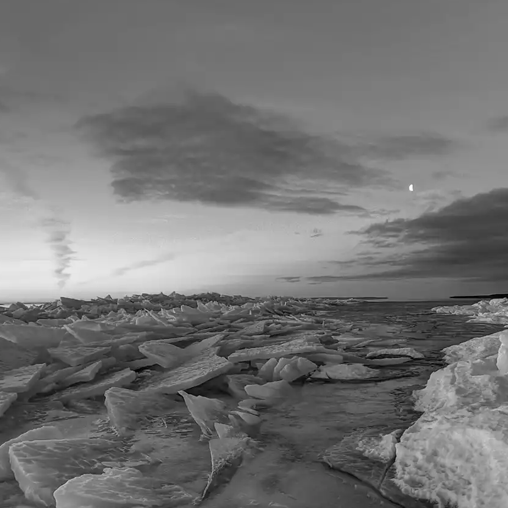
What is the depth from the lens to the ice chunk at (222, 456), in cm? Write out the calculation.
Opposite edges: (231, 425), (199, 499)
Real size across the view ≈ 36.7 cm
Apparent size = sqrt((231 - 199)^2 + (499 - 425)^2) = 81 px
Focal length ≈ 470 px
Depth = focal length * real size / apparent size = 470 * 36.7 / 81 = 213.0 cm
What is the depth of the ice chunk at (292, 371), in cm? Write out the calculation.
Opposite edges: (273, 371), (317, 366)
Real size across the view ≈ 38.5 cm
Apparent size = sqrt((317 - 273)^2 + (371 - 366)^2) = 44 px
Depth = focal length * real size / apparent size = 470 * 38.5 / 44 = 411.2 cm
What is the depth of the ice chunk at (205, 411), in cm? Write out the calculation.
Opposite edges: (182, 390), (213, 436)
Real size across the view ≈ 31.2 cm
Apparent size = sqrt((213 - 182)^2 + (436 - 390)^2) = 55 px
Depth = focal length * real size / apparent size = 470 * 31.2 / 55 = 266.6 cm
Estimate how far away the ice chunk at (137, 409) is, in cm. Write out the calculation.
Opposite edges: (104, 404), (171, 404)
Real size across the view ≈ 40.3 cm
Apparent size = 171 - 104 = 67 px
Depth = focal length * real size / apparent size = 470 * 40.3 / 67 = 282.7 cm
